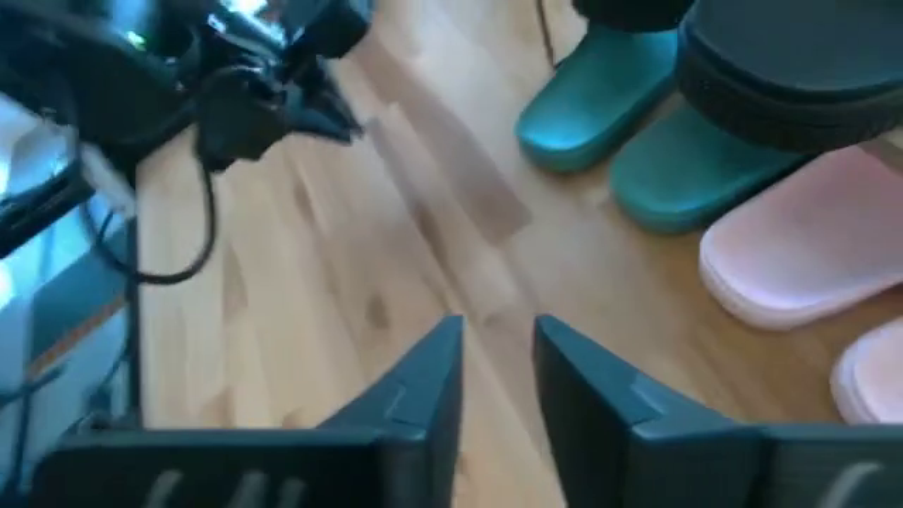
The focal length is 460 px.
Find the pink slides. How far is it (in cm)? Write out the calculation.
Pixel: (804, 242)
Edge pixels: (783, 180), (836, 309)
Apparent span = √((836 − 783)² + (309 − 180)²) = 139 px
Physical span ≈ 8.5 cm
Distance from the camera = focal length × physical span / apparent span = 460 × 8.5 / 139 = 28.1 cm
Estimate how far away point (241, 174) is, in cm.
55.2
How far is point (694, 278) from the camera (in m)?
0.311
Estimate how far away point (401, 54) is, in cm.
54.8
